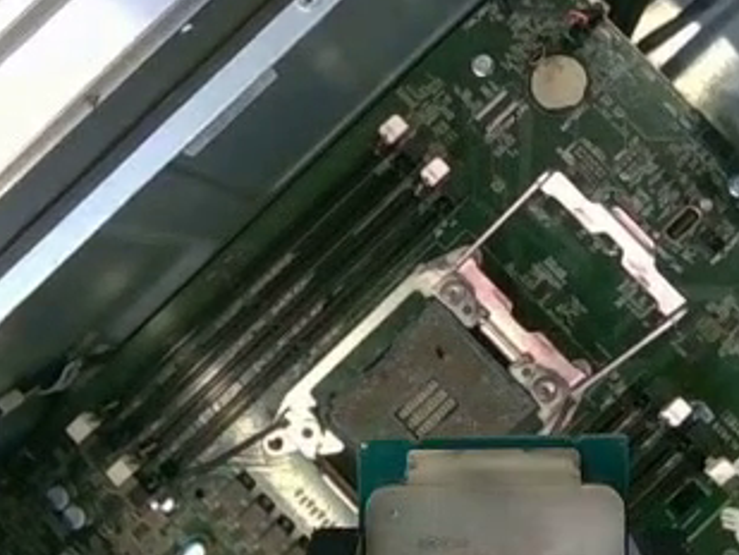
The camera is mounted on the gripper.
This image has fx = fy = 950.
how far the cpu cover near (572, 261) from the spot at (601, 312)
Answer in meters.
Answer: 0.020
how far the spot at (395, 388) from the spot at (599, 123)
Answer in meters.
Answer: 0.118
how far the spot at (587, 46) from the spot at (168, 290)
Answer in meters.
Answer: 0.173
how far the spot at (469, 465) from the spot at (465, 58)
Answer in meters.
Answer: 0.207
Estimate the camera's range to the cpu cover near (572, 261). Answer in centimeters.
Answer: 33.3
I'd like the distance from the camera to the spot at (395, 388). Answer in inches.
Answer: 13.2
